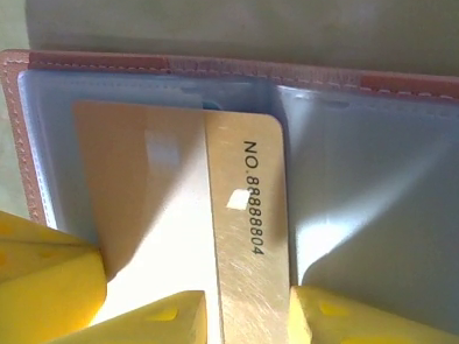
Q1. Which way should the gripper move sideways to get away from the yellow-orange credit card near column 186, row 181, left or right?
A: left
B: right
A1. B

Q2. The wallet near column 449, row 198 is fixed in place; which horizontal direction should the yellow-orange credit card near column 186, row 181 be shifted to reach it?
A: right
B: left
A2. A

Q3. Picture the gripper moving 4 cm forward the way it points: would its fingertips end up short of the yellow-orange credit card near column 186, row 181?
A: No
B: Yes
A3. A

